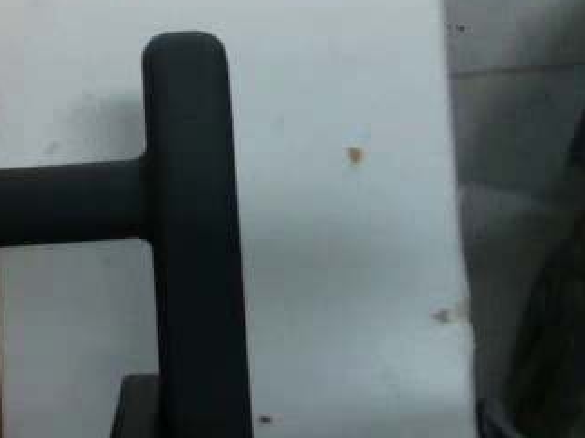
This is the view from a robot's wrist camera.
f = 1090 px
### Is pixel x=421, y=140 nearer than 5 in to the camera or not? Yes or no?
no

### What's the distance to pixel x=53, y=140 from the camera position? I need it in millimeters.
approx. 241 mm

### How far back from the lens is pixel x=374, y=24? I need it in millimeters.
approx. 242 mm

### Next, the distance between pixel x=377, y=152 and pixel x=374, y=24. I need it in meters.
approx. 0.028 m

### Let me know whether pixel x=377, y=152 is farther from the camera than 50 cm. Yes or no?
no

